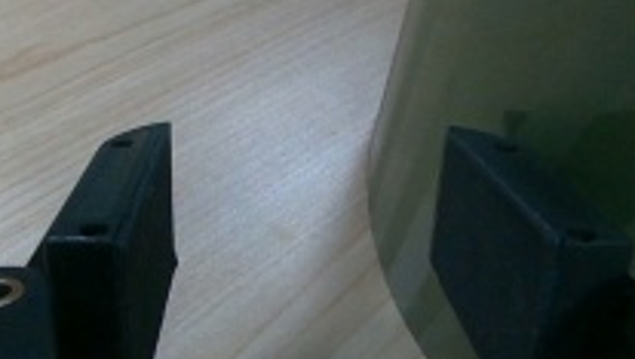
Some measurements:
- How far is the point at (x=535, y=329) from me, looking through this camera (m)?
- It's roughly 0.079 metres from the lens.
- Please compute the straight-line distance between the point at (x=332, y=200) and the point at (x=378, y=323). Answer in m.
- Approximately 0.034 metres.
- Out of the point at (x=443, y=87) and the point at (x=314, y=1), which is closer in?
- The point at (x=443, y=87), by the look of it.
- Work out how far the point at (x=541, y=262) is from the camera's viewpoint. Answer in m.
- The camera is 0.077 metres from the point at (x=541, y=262).
